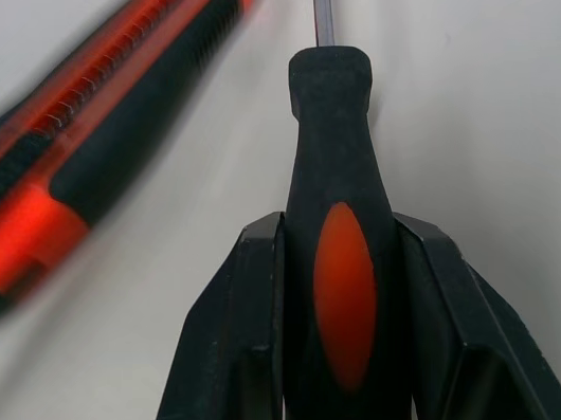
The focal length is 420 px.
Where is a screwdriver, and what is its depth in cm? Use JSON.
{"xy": [49, 167], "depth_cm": 10.2}
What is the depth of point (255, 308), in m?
0.061
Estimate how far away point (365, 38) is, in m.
0.145
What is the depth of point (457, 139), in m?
0.126
